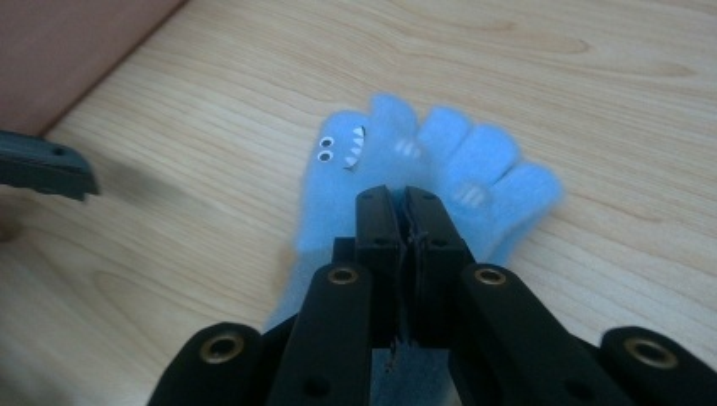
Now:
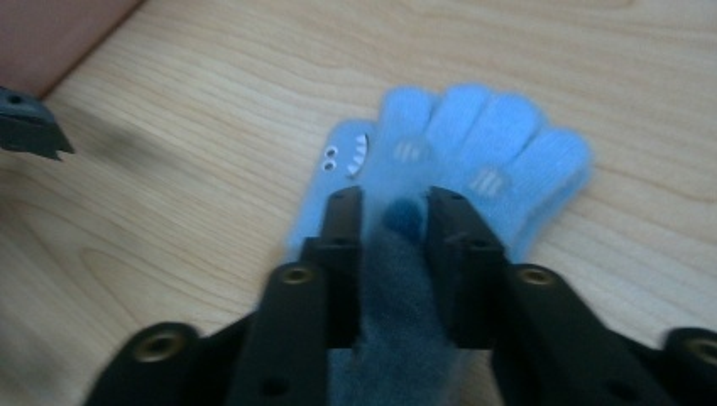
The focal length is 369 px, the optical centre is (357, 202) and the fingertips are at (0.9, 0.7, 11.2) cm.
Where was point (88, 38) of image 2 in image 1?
[96, 71]
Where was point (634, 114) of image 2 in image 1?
[593, 145]
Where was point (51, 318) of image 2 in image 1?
[65, 339]
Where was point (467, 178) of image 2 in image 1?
[452, 190]
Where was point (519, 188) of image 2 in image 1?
[499, 206]
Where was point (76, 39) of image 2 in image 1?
[85, 73]
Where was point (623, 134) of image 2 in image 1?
[584, 163]
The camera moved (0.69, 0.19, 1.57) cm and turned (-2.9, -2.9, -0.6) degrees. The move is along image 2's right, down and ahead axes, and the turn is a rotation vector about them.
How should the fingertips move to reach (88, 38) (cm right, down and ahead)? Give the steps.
Same point in image 1: (96, 71)
Lens distortion: small
Without the rotation = (96, 71) rotated by (2.9, 2.9, 0.6) degrees = (120, 52)
Disparity in x = 120 - 88 = 32 px
Pixels from centre = 120 - 357 = -237 px
Depth = (focal length * move right - pixels from centre * move ahead) / disparity = (369 * 0.69 - (-237) * 1.57) / 32 = (254.61 - (-372.09)) / 32 = 626.7 / 32 = 19.6 cm
Right of the camera: about -14.5 cm
Down from the camera: about -8.8 cm
Offset = (right, down, depth) - fingertips = (-14.5, -8.8, 19.6) - (0.9, 0.7, 11.2) = (-15.4, -9.5, 8.4) cm
Between the fingers? no
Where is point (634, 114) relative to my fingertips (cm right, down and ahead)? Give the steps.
Same point in image 1: (593, 145)
Lens distortion: small
Without the rotation = (593, 145) rotated by (2.9, 2.9, 0.6) degrees = (623, 126)
Disparity in y = 126 - 114 = 12 px
Pixels from centre = 126 - 202 = -76 px
Depth = (focal length * move down - pixels from centre * move ahead) / disparity = (369 * 0.19 - (-76) * 1.57) / 12 = (70.11 - (-119.32)) / 12 = 189.43 / 12 = 15.8 cm
Right of the camera = (x - centre x) * depth / focal length = (634 - 357) * 15.8 / 369 = 11.9 cm
Down from the camera = (y - centre y) * depth / focal length = (114 - 202) * 15.8 / 369 = -3.8 cm
Offset = (right, down, depth) - fingertips = (11.9, -3.8, 15.8) - (0.9, 0.7, 11.2) = (11.0, -4.5, 4.6) cm
Between the fingers? no
